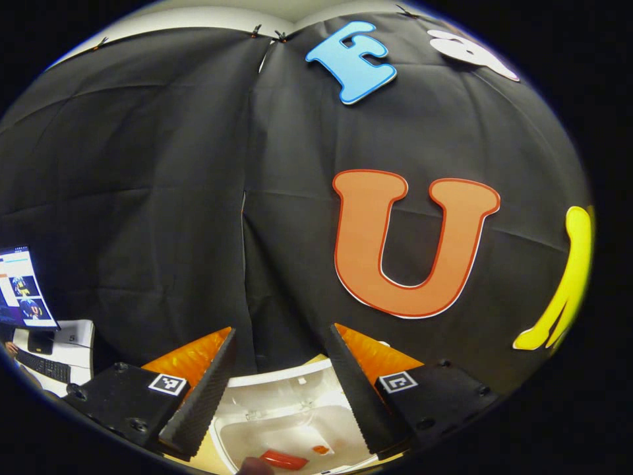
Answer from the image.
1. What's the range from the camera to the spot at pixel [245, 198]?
0.550 m.
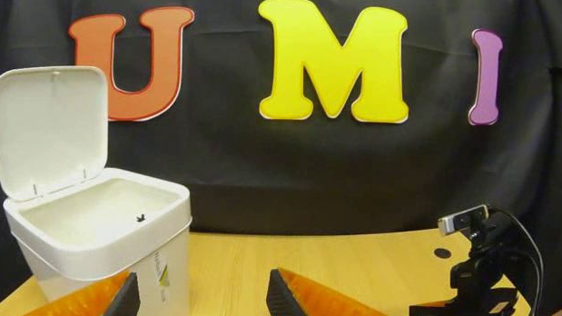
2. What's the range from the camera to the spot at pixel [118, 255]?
0.233 m.
